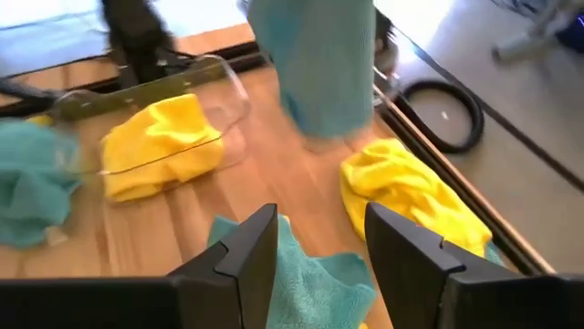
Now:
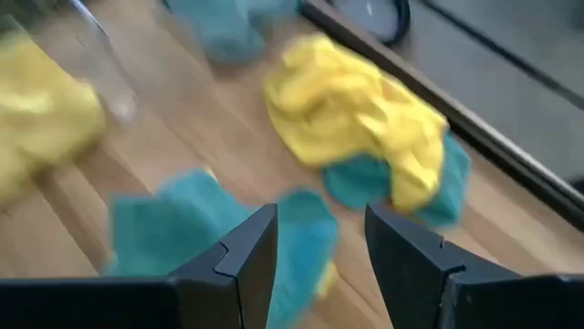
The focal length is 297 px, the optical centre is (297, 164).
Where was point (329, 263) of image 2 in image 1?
[363, 324]
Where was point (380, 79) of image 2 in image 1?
[438, 185]
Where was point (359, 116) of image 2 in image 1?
[414, 209]
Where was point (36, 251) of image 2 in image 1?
[149, 239]
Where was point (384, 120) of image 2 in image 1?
[434, 217]
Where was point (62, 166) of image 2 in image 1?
[183, 185]
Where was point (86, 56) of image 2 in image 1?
[220, 112]
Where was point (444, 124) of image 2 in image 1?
[489, 235]
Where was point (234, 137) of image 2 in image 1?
[310, 198]
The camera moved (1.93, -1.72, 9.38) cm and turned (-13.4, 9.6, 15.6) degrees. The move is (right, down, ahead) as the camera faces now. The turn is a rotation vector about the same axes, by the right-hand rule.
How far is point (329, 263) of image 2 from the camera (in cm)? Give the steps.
Same point in image 1: (363, 324)
Lens distortion: small
Corrected for the turn = (363, 324) rotated by (13.4, -9.6, -15.6) degrees = (336, 226)
Parallax in y = 226 - 263 = -37 px
Pixels from centre = 226 - 164 = 62 px
Depth = (focal length × move down - pixels from centre × move ahead) / parallax = (297 × (-1.72) - 62 × 9.38) / (-37) = (-510.84 - 581.56) / (-37) = -1092.4 / (-37) = 29.5 cm
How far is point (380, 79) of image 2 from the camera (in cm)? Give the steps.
Same point in image 1: (438, 185)
Lens distortion: small
Corrected for the turn = (438, 185) rotated by (13.4, -9.6, -15.6) degrees = (375, 86)
Parallax in y = 86 - 79 = 7 px, too small to triangulate
Estimated depth ≈ 34.8 cm
